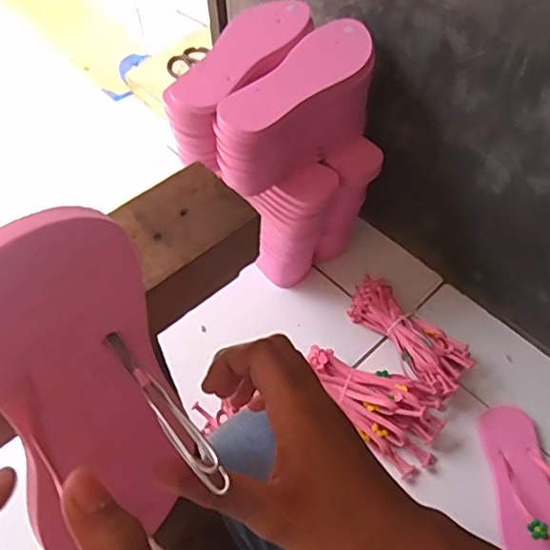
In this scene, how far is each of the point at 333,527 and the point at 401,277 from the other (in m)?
0.677

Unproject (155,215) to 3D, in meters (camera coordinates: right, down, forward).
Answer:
(-0.062, -0.031, 0.290)

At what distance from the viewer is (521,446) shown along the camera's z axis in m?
0.754

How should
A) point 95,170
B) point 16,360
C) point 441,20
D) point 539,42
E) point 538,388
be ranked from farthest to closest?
1. point 95,170
2. point 538,388
3. point 441,20
4. point 539,42
5. point 16,360

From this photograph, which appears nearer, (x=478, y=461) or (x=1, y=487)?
(x=1, y=487)

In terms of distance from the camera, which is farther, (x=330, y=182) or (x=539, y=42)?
(x=330, y=182)

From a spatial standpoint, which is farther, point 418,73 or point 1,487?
point 418,73

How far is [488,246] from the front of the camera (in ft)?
2.695

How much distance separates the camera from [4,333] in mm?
208

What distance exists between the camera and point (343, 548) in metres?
0.272

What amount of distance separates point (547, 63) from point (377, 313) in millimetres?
405

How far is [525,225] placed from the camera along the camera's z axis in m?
0.750

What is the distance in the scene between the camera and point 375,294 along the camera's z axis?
84.9cm

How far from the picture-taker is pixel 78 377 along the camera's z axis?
240 millimetres

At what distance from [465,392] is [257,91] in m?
0.518

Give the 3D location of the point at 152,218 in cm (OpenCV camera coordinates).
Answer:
(-6.4, -2.9, 28.8)

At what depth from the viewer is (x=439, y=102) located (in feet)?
2.447

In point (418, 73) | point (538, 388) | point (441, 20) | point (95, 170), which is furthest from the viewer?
point (95, 170)

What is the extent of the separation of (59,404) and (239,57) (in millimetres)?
577

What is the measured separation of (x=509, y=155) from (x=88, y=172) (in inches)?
37.98

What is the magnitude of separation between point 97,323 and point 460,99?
624 millimetres

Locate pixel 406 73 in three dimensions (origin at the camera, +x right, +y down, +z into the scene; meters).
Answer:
(0.180, -0.275, 0.759)

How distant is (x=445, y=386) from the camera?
2.505ft
